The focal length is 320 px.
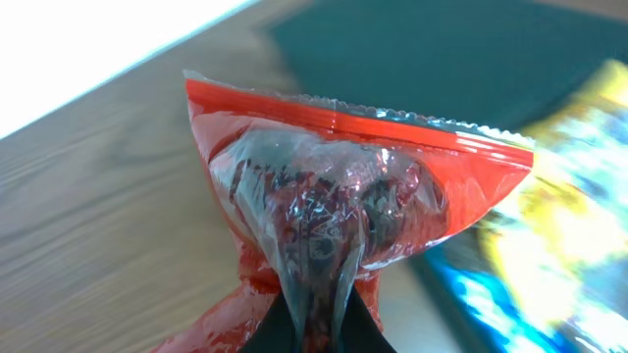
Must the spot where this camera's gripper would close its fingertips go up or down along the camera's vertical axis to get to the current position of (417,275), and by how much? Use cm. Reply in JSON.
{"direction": "down", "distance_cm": 4.3}

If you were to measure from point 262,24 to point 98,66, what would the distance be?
18.8 centimetres

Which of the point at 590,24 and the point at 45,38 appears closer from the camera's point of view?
the point at 590,24

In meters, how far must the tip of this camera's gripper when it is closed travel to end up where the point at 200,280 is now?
0.209

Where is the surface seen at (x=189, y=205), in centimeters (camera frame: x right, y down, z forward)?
(-11.7, 2.6, 29.4)

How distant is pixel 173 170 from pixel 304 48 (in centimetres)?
17.9

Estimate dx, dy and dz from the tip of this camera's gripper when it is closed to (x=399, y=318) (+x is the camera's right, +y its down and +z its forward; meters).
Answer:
(0.064, 0.073, 0.145)

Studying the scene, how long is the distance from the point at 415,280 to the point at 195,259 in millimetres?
185

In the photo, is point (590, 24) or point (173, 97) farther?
point (173, 97)

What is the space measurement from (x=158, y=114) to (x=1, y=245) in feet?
0.650

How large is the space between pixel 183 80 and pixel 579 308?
0.389 m

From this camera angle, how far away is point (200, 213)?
290 millimetres

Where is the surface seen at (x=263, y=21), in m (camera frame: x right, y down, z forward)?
(-0.058, -0.171, 0.347)

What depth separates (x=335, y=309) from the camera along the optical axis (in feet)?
0.230

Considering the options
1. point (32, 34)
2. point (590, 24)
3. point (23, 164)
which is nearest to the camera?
point (590, 24)

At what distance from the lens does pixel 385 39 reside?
1.030 feet

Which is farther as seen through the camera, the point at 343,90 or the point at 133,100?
the point at 133,100

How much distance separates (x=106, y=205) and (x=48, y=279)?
83mm

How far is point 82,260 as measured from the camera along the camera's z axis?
0.293 m

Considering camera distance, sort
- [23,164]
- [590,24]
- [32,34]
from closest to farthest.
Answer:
[590,24] < [32,34] < [23,164]

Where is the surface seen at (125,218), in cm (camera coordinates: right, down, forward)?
(-18.1, 3.9, 30.0)

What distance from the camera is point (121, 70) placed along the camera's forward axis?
0.357 meters

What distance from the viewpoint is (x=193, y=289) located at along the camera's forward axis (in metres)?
0.270

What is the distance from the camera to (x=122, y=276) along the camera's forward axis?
11.16 inches

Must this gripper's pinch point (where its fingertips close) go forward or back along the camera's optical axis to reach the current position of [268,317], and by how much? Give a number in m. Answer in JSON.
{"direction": "back", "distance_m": 0.029}

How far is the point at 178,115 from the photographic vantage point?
327mm

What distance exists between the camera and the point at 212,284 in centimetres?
26.9
